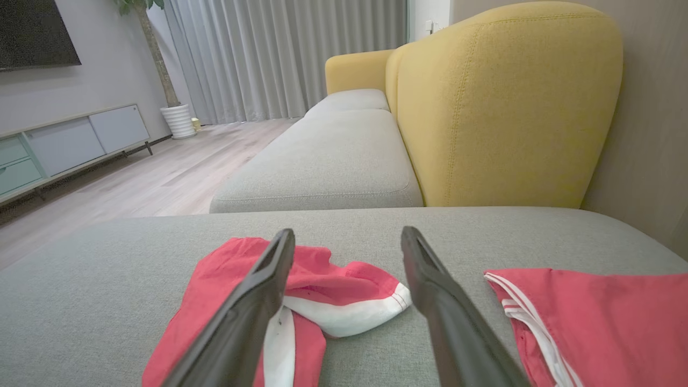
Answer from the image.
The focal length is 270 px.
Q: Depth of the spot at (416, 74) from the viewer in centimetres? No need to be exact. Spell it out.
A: Eighty-one centimetres
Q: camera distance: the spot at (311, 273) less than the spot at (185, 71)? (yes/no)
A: Yes
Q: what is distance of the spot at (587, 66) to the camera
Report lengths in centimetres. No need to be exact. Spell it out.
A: Forty-one centimetres
